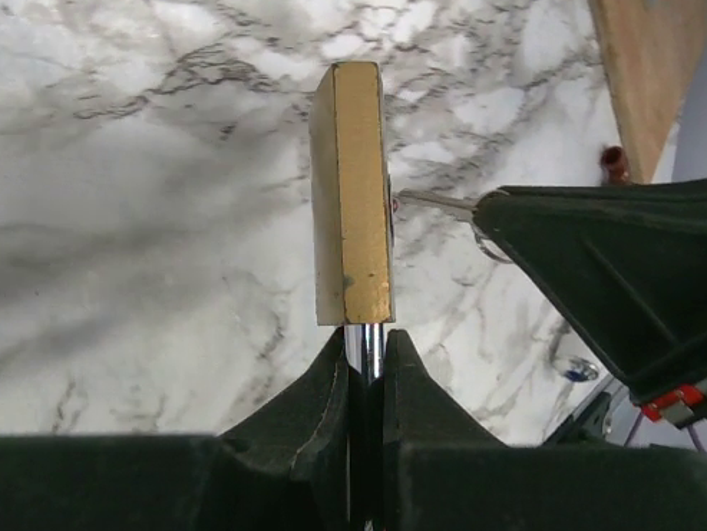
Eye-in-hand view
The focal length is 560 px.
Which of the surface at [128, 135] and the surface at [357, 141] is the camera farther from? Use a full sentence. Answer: When the surface at [128, 135] and the surface at [357, 141] are compared by camera distance, the farther is the surface at [128, 135].
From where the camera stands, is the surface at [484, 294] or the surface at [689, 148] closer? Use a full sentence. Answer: Looking at the surface at [484, 294] and the surface at [689, 148], what sits nearer the lens is the surface at [484, 294].
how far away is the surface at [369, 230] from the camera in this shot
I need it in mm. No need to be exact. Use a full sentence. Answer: Relative to the camera, the surface at [369, 230] sits at a depth of 105 mm.
